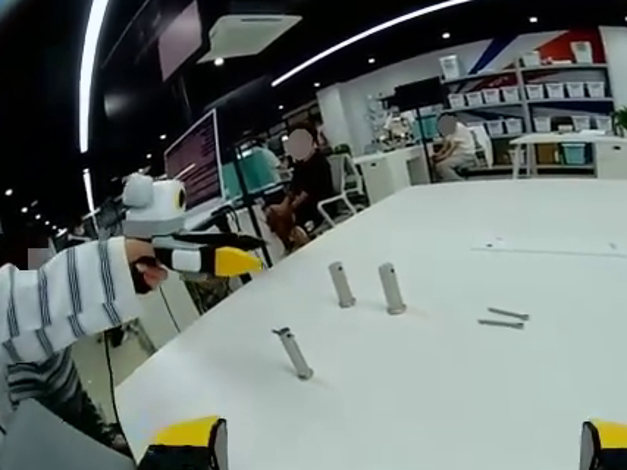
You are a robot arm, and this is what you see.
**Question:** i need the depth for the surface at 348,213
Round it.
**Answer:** 2.6 m

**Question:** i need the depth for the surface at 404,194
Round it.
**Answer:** 1.1 m

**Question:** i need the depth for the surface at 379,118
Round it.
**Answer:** 5.8 m

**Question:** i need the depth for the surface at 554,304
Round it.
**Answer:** 0.3 m

